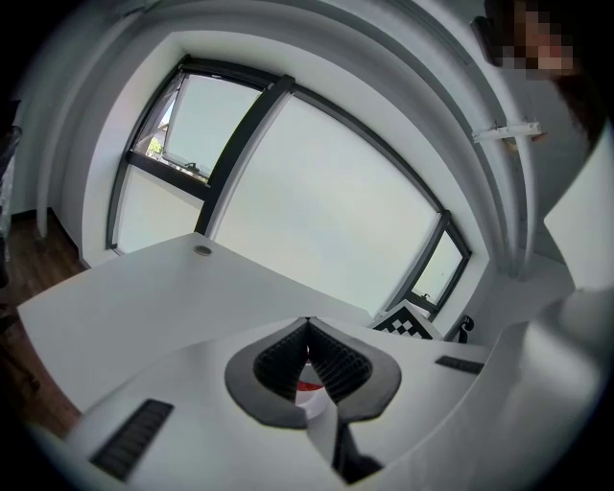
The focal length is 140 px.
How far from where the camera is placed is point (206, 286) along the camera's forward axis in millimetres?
305

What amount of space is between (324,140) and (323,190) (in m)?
0.330

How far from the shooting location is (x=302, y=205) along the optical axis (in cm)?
89.2

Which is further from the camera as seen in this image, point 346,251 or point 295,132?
point 346,251

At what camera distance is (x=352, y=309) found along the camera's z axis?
0.622 metres

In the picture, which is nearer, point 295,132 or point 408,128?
point 408,128

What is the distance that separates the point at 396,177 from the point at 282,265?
1061mm

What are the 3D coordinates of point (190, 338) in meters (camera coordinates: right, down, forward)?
(-0.194, 0.152, 0.175)

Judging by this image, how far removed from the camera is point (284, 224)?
2.975 feet

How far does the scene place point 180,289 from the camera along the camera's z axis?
0.246 metres

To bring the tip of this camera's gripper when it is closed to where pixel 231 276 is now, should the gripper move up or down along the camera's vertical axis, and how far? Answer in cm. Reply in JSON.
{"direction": "down", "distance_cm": 3.8}

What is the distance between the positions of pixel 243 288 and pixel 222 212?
646 millimetres

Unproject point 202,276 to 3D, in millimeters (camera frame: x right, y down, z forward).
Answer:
(-274, 80, 325)

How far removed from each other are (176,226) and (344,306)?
1.137 meters

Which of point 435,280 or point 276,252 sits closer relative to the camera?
point 276,252

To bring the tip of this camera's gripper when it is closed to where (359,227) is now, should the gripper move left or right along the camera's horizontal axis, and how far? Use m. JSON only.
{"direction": "right", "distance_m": 0.356}

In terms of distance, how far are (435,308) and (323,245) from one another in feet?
5.469

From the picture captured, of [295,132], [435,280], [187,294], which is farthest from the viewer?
[435,280]

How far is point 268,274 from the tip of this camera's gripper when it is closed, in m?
0.451

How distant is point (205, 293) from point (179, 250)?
0.188m

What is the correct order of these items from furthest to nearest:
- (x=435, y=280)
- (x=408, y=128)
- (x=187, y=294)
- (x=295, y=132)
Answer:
1. (x=435, y=280)
2. (x=295, y=132)
3. (x=408, y=128)
4. (x=187, y=294)

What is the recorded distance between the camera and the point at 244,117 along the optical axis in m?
0.626

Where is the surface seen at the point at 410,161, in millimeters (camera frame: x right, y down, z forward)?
(725, -601, 815)

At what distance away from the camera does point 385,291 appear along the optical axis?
46.56 inches

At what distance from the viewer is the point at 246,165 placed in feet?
2.511

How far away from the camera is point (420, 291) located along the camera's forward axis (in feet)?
4.124

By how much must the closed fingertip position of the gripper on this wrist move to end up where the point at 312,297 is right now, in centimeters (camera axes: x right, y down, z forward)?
(0.9, 14.7, 43.1)
